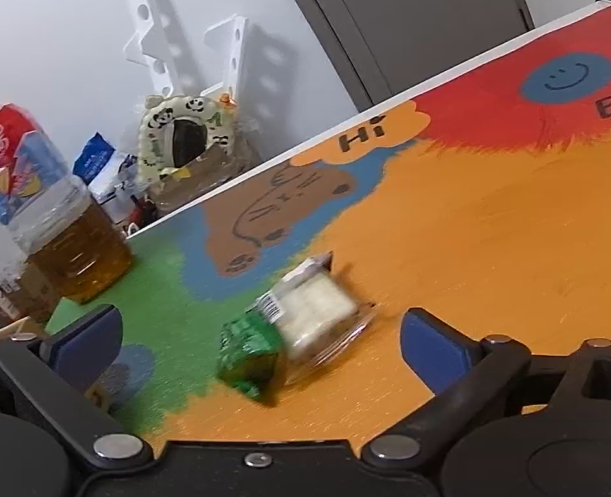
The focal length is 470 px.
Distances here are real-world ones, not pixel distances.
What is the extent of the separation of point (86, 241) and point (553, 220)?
0.457 m

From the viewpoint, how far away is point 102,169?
1.967 metres

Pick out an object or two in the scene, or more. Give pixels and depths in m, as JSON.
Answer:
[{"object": "wafer packet", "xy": [314, 309], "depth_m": 0.280}, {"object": "green snack packet", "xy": [249, 350], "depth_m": 0.261}]

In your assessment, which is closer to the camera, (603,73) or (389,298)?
(389,298)

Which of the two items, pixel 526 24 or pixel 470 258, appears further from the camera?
pixel 526 24

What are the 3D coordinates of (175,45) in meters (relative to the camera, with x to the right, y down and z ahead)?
(-0.508, -0.805, 1.708)

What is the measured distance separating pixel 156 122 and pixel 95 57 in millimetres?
536

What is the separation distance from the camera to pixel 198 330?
36.7 centimetres

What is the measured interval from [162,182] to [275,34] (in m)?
0.728

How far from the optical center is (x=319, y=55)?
1768mm

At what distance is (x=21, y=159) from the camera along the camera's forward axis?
1.394 ft

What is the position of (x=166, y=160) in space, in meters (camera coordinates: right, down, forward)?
(-0.518, -0.326, 1.692)

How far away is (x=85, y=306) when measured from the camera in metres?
0.514

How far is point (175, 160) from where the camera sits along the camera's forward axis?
171.1cm

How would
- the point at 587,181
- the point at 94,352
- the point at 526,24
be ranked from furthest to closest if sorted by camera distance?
the point at 526,24 > the point at 587,181 > the point at 94,352

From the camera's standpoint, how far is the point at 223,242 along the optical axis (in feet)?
1.506

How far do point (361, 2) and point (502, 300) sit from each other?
66.72 inches

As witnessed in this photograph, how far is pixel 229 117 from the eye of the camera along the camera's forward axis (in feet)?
5.330
